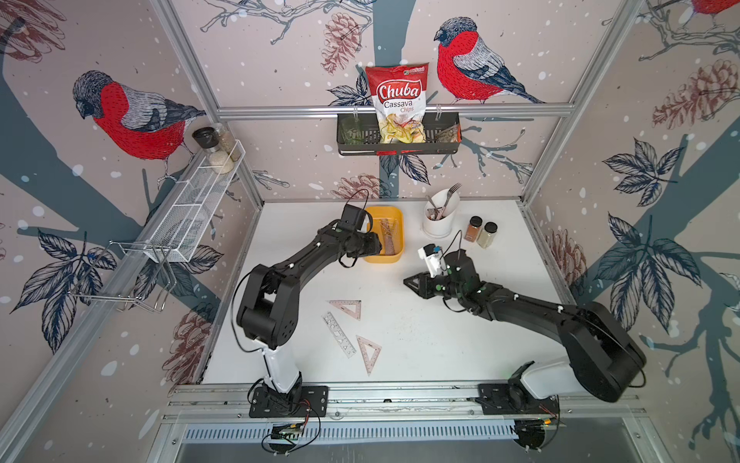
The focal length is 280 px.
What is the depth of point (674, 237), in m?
0.65
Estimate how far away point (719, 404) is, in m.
0.58
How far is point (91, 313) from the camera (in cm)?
53.2
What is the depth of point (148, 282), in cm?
70.3
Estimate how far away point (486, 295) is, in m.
0.64
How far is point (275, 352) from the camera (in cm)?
51.2
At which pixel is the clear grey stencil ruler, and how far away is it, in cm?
(389, 345), 84.6 cm
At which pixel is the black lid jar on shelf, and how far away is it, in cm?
(208, 137), 78.8 cm
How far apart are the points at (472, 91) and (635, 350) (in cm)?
81.9
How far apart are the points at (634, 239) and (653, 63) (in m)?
0.44
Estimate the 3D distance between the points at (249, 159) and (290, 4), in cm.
56.8
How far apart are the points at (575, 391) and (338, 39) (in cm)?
101.3
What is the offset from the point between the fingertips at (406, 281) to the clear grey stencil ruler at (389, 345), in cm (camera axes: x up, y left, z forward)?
-19.0, 5.2, -0.6
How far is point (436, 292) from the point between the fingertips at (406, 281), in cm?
12.0
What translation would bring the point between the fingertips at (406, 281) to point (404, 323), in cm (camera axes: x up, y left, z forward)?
-13.9, 0.0, 3.3
